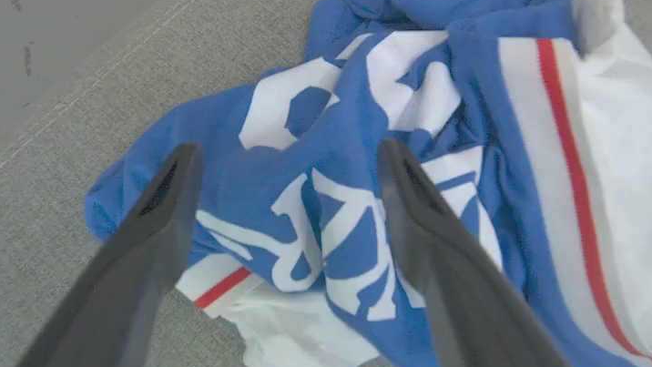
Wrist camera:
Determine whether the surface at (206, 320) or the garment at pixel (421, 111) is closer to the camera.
the garment at pixel (421, 111)
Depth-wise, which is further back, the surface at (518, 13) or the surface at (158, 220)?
the surface at (518, 13)
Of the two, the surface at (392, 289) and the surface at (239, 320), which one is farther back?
the surface at (239, 320)
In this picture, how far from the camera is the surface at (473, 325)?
0.070 m
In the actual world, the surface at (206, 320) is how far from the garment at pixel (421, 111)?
0.119 m
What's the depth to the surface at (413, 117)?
0.151 m
